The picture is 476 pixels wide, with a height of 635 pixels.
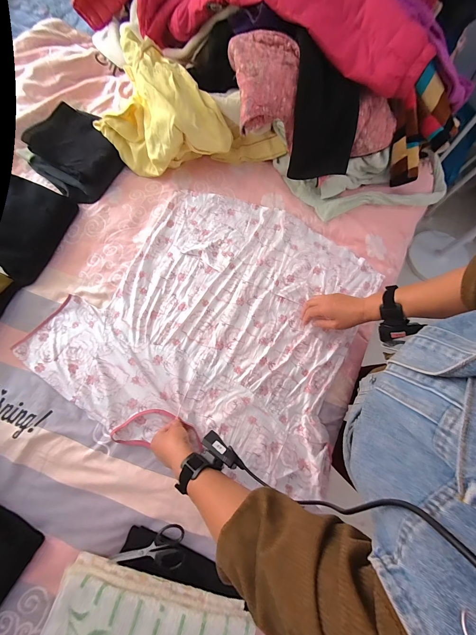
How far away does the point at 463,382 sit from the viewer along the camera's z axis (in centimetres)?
22.0

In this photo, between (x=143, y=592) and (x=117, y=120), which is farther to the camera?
(x=117, y=120)

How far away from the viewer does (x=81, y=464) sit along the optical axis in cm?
52.5

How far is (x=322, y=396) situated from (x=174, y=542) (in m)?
0.40

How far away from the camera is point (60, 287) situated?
64.7 centimetres

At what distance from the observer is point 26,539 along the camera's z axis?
0.47 meters

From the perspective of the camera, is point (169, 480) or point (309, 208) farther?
point (309, 208)

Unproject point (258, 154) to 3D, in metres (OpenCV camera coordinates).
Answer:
(0.057, -0.447, 0.732)

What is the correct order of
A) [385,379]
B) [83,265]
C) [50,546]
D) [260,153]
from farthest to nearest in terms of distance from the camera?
1. [260,153]
2. [83,265]
3. [50,546]
4. [385,379]

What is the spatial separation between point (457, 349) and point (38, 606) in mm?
751

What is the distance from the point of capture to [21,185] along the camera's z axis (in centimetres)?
63.2

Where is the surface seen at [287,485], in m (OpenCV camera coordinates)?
(0.099, 0.336, 0.532)

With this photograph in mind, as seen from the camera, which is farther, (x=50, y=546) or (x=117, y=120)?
(x=117, y=120)

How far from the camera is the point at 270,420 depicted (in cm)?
57.3

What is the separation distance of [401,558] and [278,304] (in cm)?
49.5

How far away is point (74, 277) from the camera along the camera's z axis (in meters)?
0.65

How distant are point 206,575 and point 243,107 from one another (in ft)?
2.95

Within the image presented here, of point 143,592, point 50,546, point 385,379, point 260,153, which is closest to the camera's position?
point 385,379

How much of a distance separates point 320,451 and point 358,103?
753mm

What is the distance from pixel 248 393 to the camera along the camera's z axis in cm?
58.0

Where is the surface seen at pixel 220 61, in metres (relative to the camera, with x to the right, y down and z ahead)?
(-0.042, -0.619, 0.644)

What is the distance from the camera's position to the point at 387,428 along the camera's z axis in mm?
286

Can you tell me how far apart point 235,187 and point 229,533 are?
738 mm
